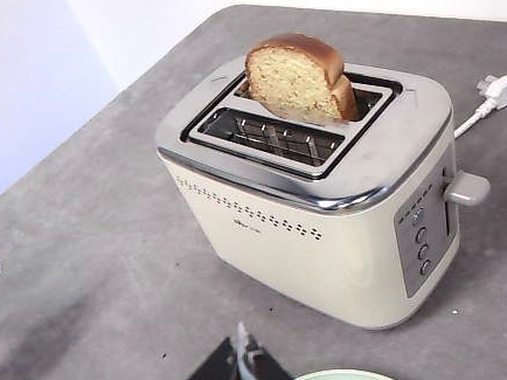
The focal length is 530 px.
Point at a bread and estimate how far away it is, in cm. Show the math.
Location: (294, 71)
Endpoints: (301, 35), (301, 119)
Span in the image = 119 - 35 = 84 px
Physical span ~ 6.5 cm
Distance = focal length * physical span / span in the image = 530 * 6.5 / 84 = 41.0 cm
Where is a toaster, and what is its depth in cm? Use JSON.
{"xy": [333, 212], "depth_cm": 36.3}
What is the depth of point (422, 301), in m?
0.468
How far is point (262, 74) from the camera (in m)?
0.463
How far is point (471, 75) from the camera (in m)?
0.673
